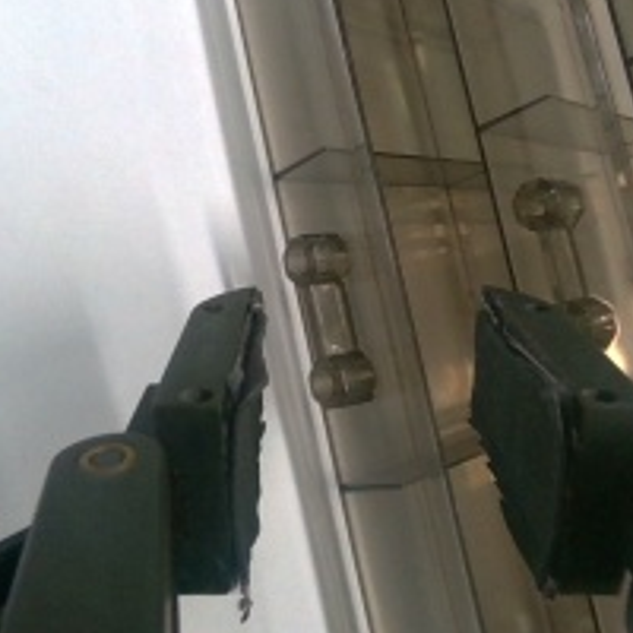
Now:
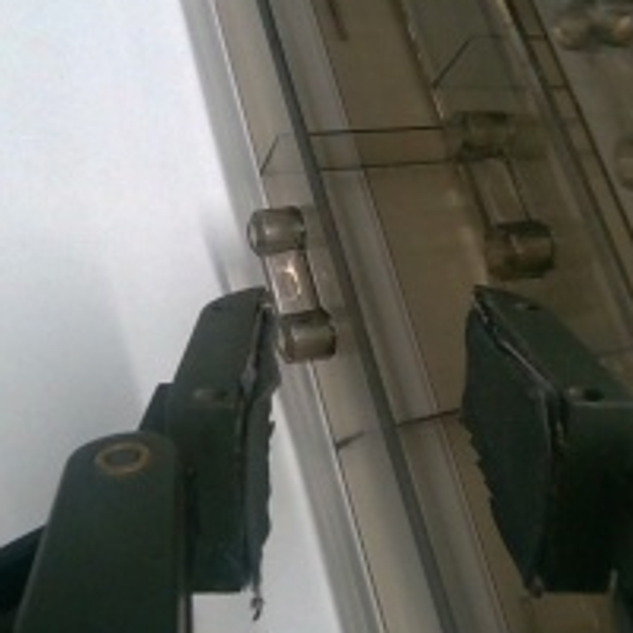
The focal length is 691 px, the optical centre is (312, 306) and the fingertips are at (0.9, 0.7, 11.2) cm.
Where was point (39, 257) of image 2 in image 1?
[29, 248]
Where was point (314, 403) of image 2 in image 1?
[317, 441]
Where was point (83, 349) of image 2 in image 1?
[78, 361]
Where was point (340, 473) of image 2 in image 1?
[342, 513]
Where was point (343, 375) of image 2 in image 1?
[378, 418]
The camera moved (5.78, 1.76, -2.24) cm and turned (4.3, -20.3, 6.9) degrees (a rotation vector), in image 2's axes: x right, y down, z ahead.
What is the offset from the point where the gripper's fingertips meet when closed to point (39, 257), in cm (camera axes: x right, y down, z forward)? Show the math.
In image 1: (29, 248)
Lens distortion: small
With the camera's turn undone = (29, 248) rotated by (-4.3, 20.3, -6.9) degrees = (287, 320)
Disparity in x = 287 - 39 = 248 px
Pixels from centre = 287 - 312 = -25 px
Depth = (focal length · move right - pixels from centre · move ahead) / disparity = (691 · 5.78 - (-25) · (-2.24)) / 248 = (3993.98 - 56) / 248 = 3937.98 / 248 = 15.9 cm
Right of the camera = (x - centre x) · depth / focal length = (39 - 312) · 15.9 / 691 = -6.3 cm
Down from the camera = (y - centre y) · depth / focal length = (257 - 306) · 15.9 / 691 = -1.1 cm
Offset = (right, down, depth) - fingertips = (-6.3, -1.1, 15.9) - (0.9, 0.7, 11.2) = (-7.2, -1.8, 4.7) cm
Would closing now pinch that exact spot? no
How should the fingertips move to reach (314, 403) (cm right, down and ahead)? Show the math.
In image 1: (317, 441)
Lens distortion: small
With the camera's turn undone = (317, 441) rotated by (-4.3, 20.3, -6.9) degrees = (597, 491)
Disparity in x = 597 - 314 = 283 px
Pixels from centre = 597 - 312 = 285 px
Depth = (focal length · move right - pixels from centre · move ahead) / disparity = (691 · 5.78 - 285 · (-2.24)) / 283 = (3993.98 - (-638.4)) / 283 = 4632.38 / 283 = 16.4 cm
Right of the camera = (x - centre x) · depth / focal length = (314 - 312) · 16.4 / 691 = 0.0 cm
Down from the camera = (y - centre y) · depth / focal length = (403 - 306) · 16.4 / 691 = 2.3 cm
Offset = (right, down, depth) - fingertips = (0.0, 2.3, 16.4) - (0.9, 0.7, 11.2) = (-0.9, 1.6, 5.2) cm
Would closing now pinch that exact spot? no
